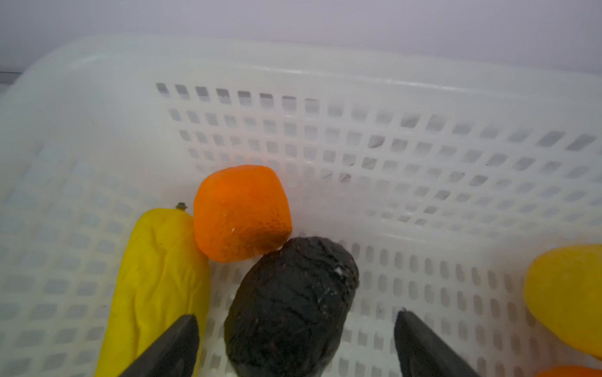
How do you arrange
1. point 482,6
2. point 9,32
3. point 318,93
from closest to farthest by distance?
point 318,93 < point 482,6 < point 9,32

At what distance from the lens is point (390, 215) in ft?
0.520

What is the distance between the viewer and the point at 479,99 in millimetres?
92

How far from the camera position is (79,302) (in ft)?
0.393

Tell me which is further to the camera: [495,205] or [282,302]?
[495,205]

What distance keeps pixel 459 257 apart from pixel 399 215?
50 millimetres

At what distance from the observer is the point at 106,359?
0.358ft

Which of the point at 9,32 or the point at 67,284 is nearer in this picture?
the point at 67,284

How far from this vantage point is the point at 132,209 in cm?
14.1

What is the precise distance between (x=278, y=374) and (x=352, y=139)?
101 millimetres

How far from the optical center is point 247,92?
11.0 cm

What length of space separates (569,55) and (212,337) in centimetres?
32.0

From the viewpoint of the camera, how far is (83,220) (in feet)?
0.390

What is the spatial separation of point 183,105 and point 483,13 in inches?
8.03

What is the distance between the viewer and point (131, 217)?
0.141 m

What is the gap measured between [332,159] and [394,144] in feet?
0.103

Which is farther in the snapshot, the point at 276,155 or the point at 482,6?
the point at 482,6

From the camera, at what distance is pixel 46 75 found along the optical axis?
0.334 ft

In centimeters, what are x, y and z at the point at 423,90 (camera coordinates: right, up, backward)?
(4.7, 3.5, -9.4)

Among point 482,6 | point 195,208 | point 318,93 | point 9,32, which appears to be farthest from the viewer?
point 9,32

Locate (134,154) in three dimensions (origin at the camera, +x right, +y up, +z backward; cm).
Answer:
(-9.5, 1.8, -13.5)

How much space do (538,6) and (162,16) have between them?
27.0 cm

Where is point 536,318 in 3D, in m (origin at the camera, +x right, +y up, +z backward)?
(0.130, -0.067, -0.138)
